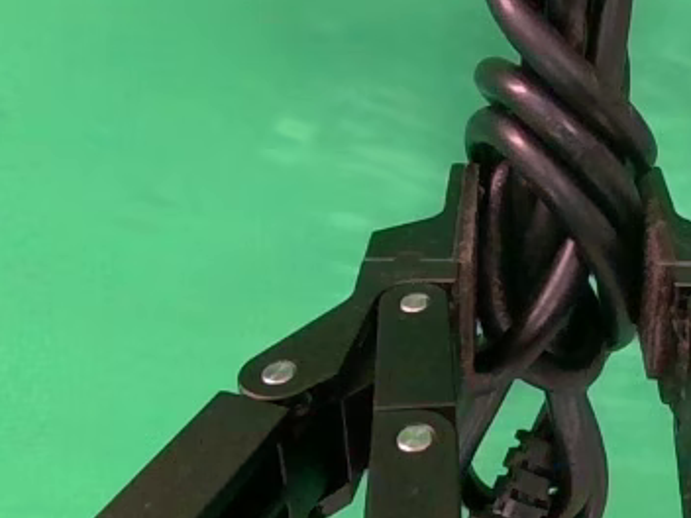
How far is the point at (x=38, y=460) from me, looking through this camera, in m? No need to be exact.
0.29
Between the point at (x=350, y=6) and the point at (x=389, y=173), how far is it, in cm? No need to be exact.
5
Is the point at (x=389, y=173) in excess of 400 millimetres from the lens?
no
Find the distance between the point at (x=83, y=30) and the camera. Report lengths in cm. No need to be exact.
25
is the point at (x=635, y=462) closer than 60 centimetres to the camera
yes
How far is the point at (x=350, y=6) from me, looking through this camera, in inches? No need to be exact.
9
